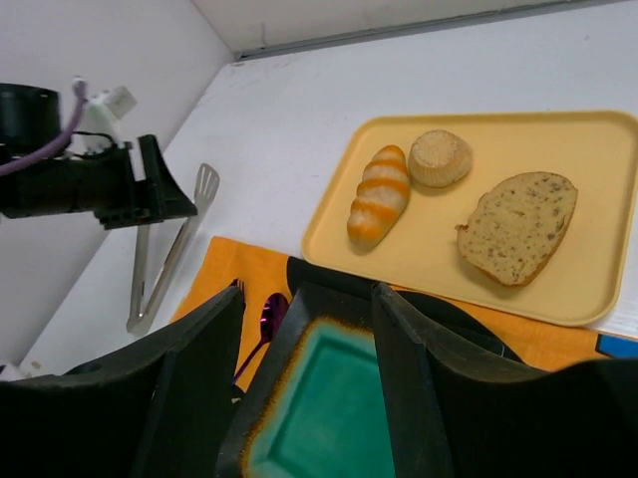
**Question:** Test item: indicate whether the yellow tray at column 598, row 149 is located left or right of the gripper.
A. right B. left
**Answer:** A.

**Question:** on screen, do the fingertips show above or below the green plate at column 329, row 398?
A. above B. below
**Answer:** A.

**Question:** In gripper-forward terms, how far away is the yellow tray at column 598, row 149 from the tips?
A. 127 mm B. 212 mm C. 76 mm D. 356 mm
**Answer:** B.

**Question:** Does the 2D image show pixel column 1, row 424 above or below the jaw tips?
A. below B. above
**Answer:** A.

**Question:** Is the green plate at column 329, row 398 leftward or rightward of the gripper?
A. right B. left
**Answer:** A.

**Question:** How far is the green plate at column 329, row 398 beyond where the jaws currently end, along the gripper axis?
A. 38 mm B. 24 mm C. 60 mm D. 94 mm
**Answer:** A.

